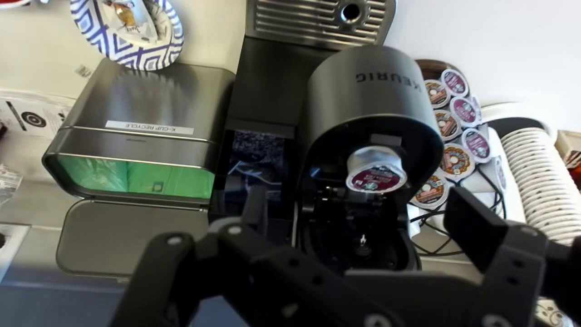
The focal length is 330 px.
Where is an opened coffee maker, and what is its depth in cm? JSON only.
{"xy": [358, 92], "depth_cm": 26.7}
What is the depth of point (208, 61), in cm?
57.1
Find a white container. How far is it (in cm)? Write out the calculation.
Position in the image: (375, 169)
Edges: (347, 168), (404, 171)
Size in the image = sqrt((404 - 347)^2 + (171 - 168)^2) = 57 px
Actual size: about 4.7 cm
Distance from the camera = focal length * actual size / size in the image = 330 * 4.7 / 57 = 27.2 cm
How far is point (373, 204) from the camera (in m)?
0.33
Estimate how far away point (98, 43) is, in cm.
51.0
